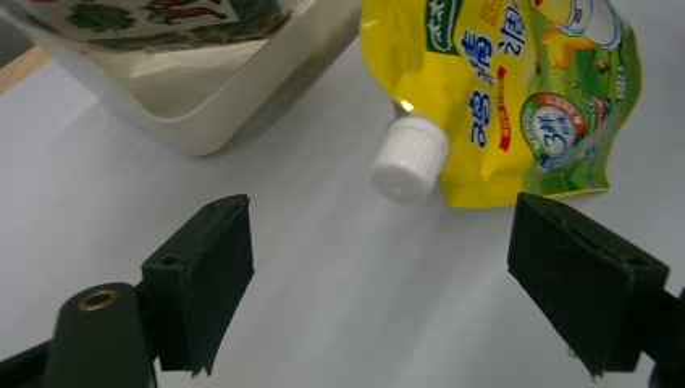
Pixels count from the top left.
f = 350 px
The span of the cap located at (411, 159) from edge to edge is 2.0 centimeters.
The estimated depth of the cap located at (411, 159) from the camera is 10.1 centimeters.
